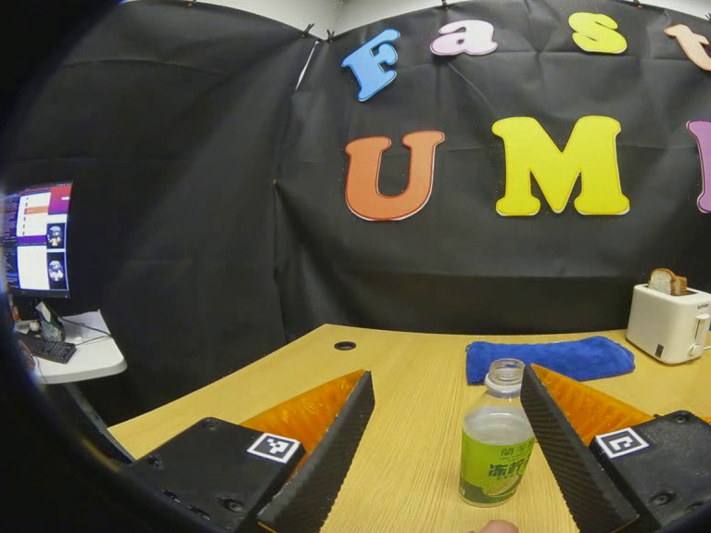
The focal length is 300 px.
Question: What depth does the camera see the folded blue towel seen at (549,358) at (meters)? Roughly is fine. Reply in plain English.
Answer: In this image, the depth of the folded blue towel seen at (549,358) is roughly 0.44 m.

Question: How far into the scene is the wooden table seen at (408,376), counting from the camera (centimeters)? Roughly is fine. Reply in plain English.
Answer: The camera is separated from the wooden table seen at (408,376) by 50 cm.

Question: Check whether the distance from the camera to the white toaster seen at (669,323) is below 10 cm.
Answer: no

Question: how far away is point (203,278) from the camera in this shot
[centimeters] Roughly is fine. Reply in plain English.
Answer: The depth of point (203,278) is 78 cm.

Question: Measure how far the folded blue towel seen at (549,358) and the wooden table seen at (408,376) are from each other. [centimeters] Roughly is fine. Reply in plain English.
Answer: A straight line from the folded blue towel seen at (549,358) to the wooden table seen at (408,376) would be 27 cm long.

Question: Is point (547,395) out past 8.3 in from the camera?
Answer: no

